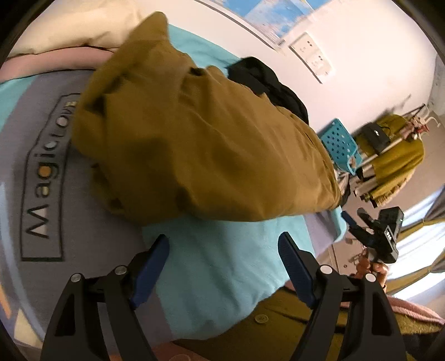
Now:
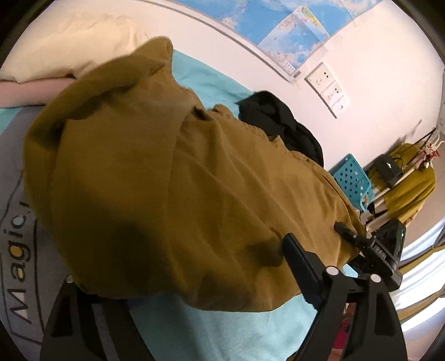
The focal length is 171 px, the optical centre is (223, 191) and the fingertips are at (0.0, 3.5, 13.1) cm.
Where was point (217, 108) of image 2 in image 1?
[209, 69]
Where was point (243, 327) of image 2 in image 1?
[243, 236]
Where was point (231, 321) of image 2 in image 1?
[232, 232]
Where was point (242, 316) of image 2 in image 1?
[241, 228]
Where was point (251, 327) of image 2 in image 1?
[249, 238]
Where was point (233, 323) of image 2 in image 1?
[234, 232]
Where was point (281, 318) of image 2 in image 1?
[274, 236]
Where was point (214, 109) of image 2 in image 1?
[206, 69]
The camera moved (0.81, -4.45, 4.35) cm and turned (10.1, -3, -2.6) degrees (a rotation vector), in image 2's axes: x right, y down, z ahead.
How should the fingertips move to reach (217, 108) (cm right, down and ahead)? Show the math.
In image 1: (209, 69)
Lens distortion: too large to triangulate
Depth by eye: about 24.0 cm
Right of the camera: about -0.8 cm
Down from the camera: about -12.6 cm
From the fingertips = (right, down, depth) - fingertips = (-0.8, -12.6, 24.0) - (0.0, 3.5, 13.1) = (-0.8, -16.1, 10.9) cm
Between the fingers? no
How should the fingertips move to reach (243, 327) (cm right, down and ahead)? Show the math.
In image 1: (243, 236)
Lens distortion: too large to triangulate
Depth by eye: about 11.4 cm
Right of the camera: about 1.8 cm
Down from the camera: about 11.9 cm
From the fingertips = (right, down, depth) - fingertips = (1.8, 11.9, 11.4) - (0.0, 3.5, 13.1) = (1.8, 8.4, -1.7) cm
Between the fingers? no
